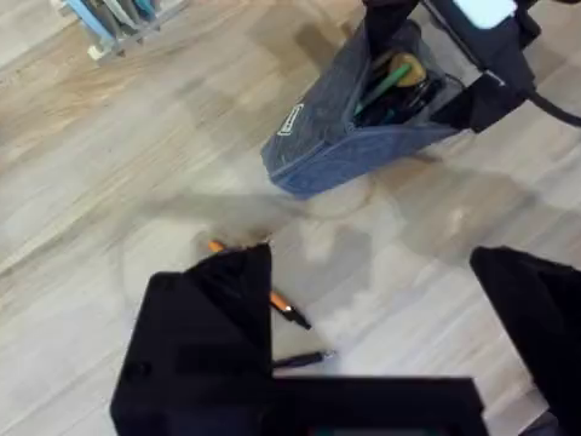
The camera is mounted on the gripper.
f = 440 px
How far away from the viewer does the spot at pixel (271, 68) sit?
Looks like 50.8 centimeters.

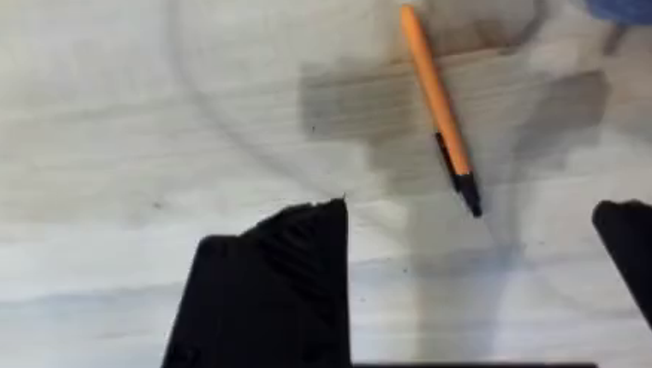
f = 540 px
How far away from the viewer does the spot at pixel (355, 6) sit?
Looks like 33.1 centimeters.

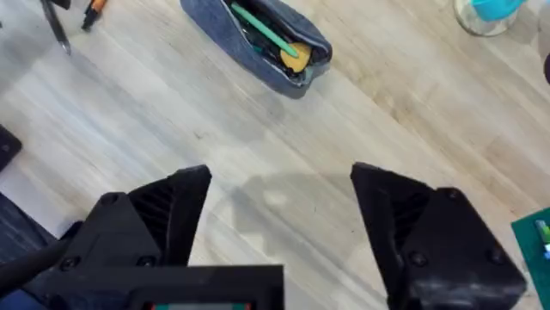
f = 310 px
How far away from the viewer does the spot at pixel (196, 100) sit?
Looks like 46.1 centimeters.

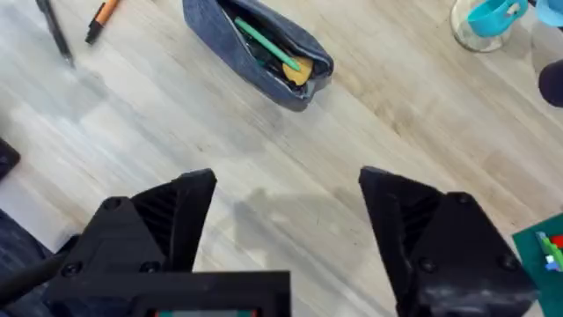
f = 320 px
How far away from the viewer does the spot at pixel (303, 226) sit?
Looks like 47.1 centimeters.

